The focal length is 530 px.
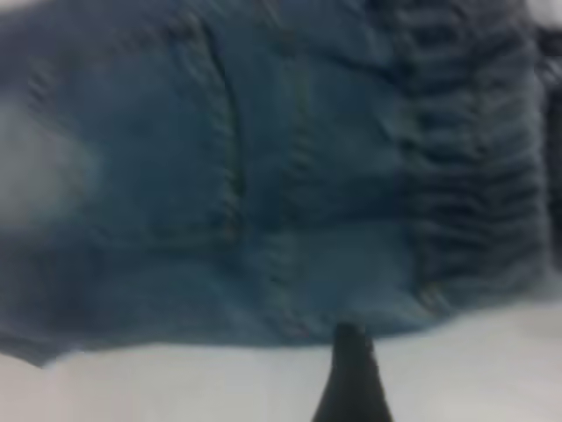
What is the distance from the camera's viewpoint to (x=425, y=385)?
10.19 inches

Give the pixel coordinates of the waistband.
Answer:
(474, 176)

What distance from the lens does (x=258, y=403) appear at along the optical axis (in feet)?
0.925

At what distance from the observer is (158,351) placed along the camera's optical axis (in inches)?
12.21

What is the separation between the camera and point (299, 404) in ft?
0.888

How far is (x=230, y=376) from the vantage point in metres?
0.289

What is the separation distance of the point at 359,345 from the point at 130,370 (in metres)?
0.247

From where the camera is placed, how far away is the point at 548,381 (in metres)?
0.235

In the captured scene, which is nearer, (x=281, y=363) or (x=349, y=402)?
(x=349, y=402)

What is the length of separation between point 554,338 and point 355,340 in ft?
0.526

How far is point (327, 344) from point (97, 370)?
0.160 m

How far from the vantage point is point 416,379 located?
0.853ft

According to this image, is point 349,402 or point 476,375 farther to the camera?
point 476,375

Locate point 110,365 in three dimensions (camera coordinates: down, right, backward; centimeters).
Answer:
(9.2, -10.2, -33.1)

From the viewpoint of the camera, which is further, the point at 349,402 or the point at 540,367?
the point at 540,367

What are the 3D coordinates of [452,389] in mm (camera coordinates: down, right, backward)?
(82, 83, -254)

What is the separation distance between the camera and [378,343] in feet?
0.864

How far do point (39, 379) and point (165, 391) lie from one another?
0.110 meters
